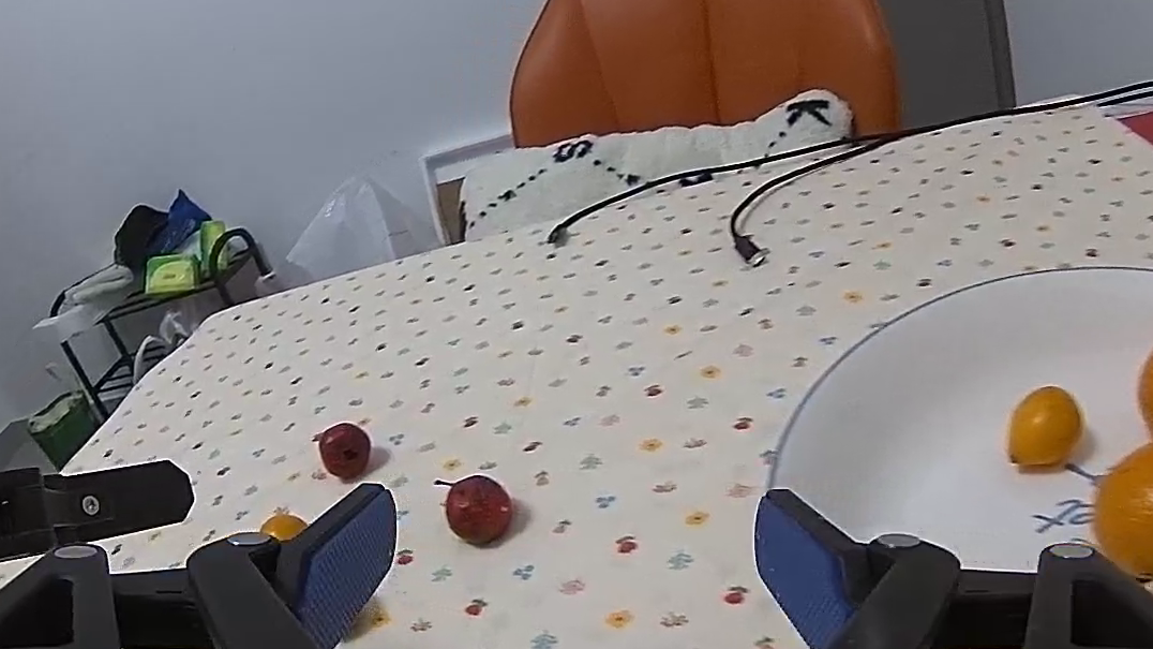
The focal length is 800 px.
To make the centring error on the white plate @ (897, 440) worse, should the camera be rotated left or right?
left
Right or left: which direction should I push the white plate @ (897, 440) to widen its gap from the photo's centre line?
right
